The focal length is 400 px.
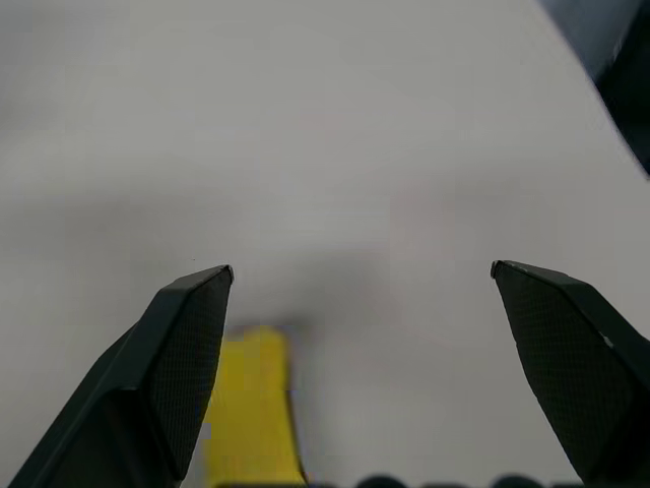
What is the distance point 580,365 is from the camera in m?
0.069

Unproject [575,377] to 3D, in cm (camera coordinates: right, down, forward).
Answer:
(4.6, 2.4, 7.1)

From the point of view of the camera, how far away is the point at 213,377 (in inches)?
3.52

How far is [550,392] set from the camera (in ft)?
0.257

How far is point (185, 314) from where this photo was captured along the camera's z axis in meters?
0.072

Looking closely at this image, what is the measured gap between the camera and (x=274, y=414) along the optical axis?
5.43 inches

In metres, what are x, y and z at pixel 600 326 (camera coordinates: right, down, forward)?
(0.047, 0.014, 0.066)

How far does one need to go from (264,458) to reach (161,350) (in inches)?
3.51

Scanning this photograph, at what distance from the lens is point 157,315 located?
0.070m

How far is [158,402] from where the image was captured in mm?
62

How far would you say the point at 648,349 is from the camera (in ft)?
0.207

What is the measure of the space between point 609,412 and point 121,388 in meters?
0.075

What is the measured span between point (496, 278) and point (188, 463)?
0.084 m

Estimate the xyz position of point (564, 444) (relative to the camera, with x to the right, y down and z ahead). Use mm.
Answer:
(47, 38, 75)

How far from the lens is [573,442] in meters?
0.072

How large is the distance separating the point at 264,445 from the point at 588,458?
0.098 meters
